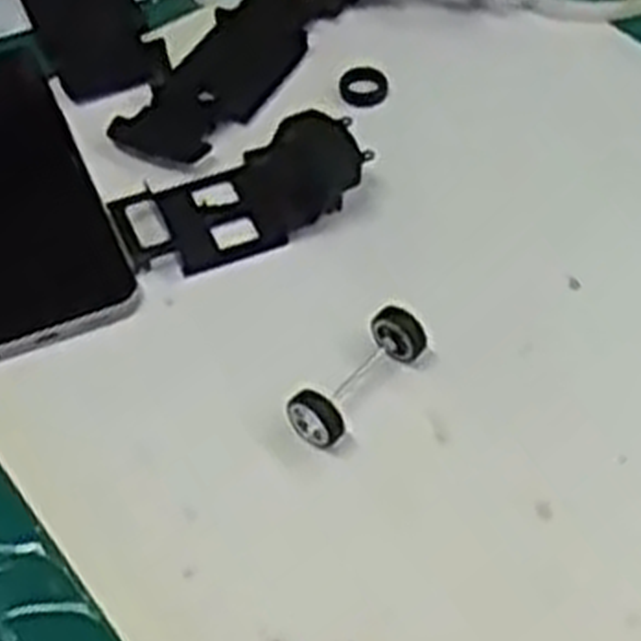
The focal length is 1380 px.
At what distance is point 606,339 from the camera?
485mm

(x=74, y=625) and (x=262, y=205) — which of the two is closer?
(x=74, y=625)

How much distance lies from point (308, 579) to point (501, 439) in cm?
8.1

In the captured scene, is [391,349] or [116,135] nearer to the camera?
[391,349]

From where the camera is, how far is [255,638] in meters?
0.41

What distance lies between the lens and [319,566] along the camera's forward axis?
430 mm

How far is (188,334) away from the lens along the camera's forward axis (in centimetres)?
49.4

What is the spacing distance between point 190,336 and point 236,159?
88mm

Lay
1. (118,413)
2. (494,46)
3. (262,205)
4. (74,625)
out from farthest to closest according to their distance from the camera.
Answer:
1. (494,46)
2. (262,205)
3. (118,413)
4. (74,625)

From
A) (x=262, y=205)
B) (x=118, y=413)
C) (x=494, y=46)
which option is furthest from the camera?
(x=494, y=46)

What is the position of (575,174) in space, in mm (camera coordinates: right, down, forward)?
(97, -56, 531)

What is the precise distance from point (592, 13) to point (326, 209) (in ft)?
0.54

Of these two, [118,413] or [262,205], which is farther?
[262,205]

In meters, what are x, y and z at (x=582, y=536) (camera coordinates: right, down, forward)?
(0.079, 0.065, 0.432)

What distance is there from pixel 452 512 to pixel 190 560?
0.08m

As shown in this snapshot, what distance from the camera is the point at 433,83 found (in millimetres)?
567

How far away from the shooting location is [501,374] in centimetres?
47.5

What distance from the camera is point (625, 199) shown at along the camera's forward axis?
52.1 cm

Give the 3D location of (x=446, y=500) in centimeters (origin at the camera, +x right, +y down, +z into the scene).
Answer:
(4.0, 5.6, 44.5)

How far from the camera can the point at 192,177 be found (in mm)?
539

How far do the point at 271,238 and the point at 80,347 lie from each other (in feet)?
0.27

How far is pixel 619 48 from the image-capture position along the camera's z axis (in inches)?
22.52

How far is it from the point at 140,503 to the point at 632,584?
5.95 inches
